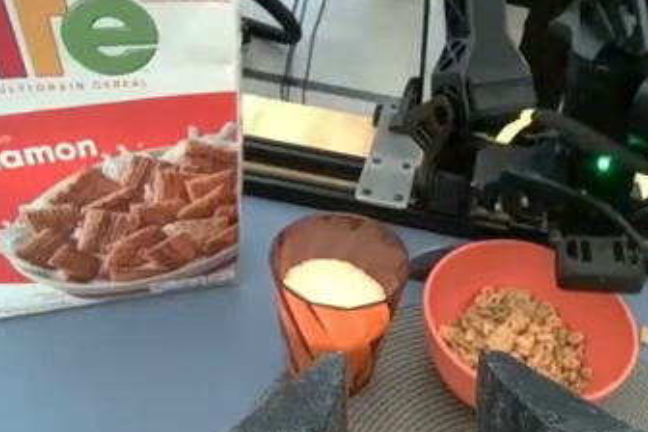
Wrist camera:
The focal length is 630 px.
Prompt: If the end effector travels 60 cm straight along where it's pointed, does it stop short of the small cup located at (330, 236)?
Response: no

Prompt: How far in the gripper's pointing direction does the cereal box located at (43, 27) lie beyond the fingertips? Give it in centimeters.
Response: 25.5 cm

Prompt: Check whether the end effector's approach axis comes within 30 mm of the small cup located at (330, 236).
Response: no

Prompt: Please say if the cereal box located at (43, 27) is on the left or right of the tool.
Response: left

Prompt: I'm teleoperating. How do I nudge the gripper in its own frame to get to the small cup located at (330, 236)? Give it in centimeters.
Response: left 3.7 cm, then down 6.8 cm, then forward 31.6 cm

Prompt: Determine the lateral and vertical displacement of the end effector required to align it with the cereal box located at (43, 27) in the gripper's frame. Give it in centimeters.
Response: left 18.3 cm, then up 6.5 cm

